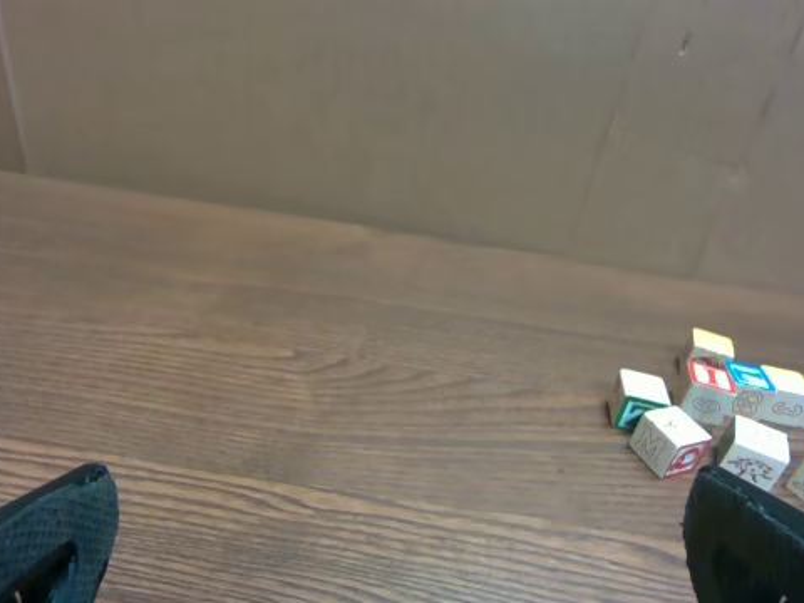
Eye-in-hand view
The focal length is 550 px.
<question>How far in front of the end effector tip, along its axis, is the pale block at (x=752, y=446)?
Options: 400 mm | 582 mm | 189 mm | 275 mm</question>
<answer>189 mm</answer>
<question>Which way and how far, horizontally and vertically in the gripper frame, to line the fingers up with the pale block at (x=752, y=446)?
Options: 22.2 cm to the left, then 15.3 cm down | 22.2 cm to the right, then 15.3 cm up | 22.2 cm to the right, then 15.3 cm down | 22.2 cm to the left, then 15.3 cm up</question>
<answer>22.2 cm to the right, then 15.3 cm down</answer>
